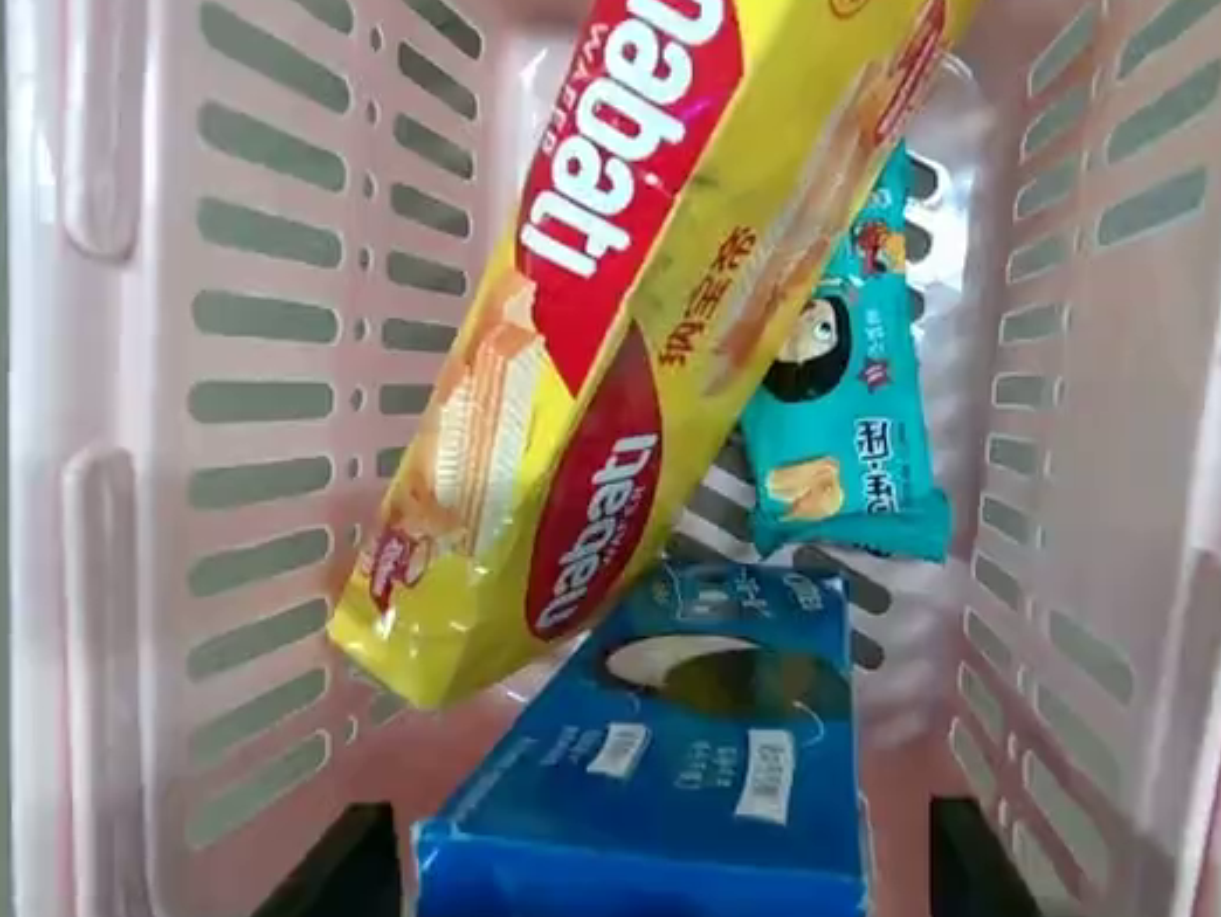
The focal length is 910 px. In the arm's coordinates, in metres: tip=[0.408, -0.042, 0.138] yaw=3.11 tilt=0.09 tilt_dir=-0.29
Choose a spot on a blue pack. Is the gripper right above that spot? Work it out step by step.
Blue pack: at (651, 859)
Going straight down, the gripper lands at: (671, 805)
Offset right in the image ≈ 0.004 m
Offset up in the image ≈ 0.012 m (measured parallel to the ground, though from here the point appears below the landing spot)
Image right, in the arm's axes = (cos(yaw), sin(yaw)) = (cos(3.11), sin(3.11)) = (-1.000, 0.032)
Image up, in the arm's axes = (-sin(yaw), cos(yaw)) = (-0.032, -1.000)
Move = offset right * image right + offset up * image up = 0.004 * (-1.000, 0.032) + 0.012 * (-0.032, -1.000) = (-0.004, -0.012) m
Target = tip + move = (0.408, -0.042) + (-0.004, -0.012) = (0.404, -0.054) m
Length of the move = sqrt((-0.004)^2 + (-0.012)^2) = 0.013 m
Lined up (within 0.02 m)? 0.013 < 0.02, so yes
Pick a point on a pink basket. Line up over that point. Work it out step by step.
Pink basket: at (134, 272)
Going straight down, the gripper lands at: (671, 805)
Offset right in the image ≈ -0.089 m
Offset up in the image ≈ 0.092 m
Image right, in the arm's axes = (cos(yaw), sin(yaw)) = (cos(3.11), sin(3.11)) = (-1.000, 0.032)
Image up, in the arm's axes = (-sin(yaw), cos(yaw)) = (-0.032, -1.000)
Move = offset right * image right + offset up * image up = -0.089 * (-1.000, 0.032) + 0.092 * (-0.032, -1.000) = (0.086, -0.095) m
Target = tip + move = (0.408, -0.042) + (0.086, -0.095) = (0.494, -0.137) m
Length of the move = sqrt(0.086^2 + (-0.095)^2) = 0.128 m
Lined up already (within 0.02 m)? 0.128 >= 0.02, so no
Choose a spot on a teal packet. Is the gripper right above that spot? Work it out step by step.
Teal packet: at (843, 403)
Going straight down, the gripper lands at: (671, 805)
Offset right in the image ≈ 0.033 m
Offset up in the image ≈ 0.068 m
Image right, in the arm's axes = (cos(yaw), sin(yaw)) = (cos(3.11), sin(3.11)) = (-1.000, 0.032)
Image up, in the arm's axes = (-sin(yaw), cos(yaw)) = (-0.032, -1.000)
Move = offset right * image right + offset up * image up = 0.033 * (-1.000, 0.032) + 0.068 * (-0.032, -1.000) = (-0.035, -0.067) m
Target = tip + move = (0.408, -0.042) + (-0.035, -0.067) = (0.373, -0.109) m
Length of the move = sqrt((-0.035)^2 + (-0.067)^2) = 0.076 m
Lined up (within 0.02 m)? 0.076 >= 0.02, so no
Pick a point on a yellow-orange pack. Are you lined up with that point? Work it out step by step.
Yellow-orange pack: at (651, 272)
Going straight down, the gripper lands at: (671, 805)
Offset right in the image ≈ -0.006 m
Offset up in the image ≈ 0.094 m
Image right, in the arm's axes = (cos(yaw), sin(yaw)) = (cos(3.11), sin(3.11)) = (-1.000, 0.032)
Image up, in the arm's axes = (-sin(yaw), cos(yaw)) = (-0.032, -1.000)
Move = offset right * image right + offset up * image up = -0.006 * (-1.000, 0.032) + 0.094 * (-0.032, -1.000) = (0.003, -0.094) m
Target = tip + move = (0.408, -0.042) + (0.003, -0.094) = (0.411, -0.136) m
Length of the move = sqrt(0.003^2 + (-0.094)^2) = 0.094 m
Lined up (within 0.02 m)? 0.094 >= 0.02, so no
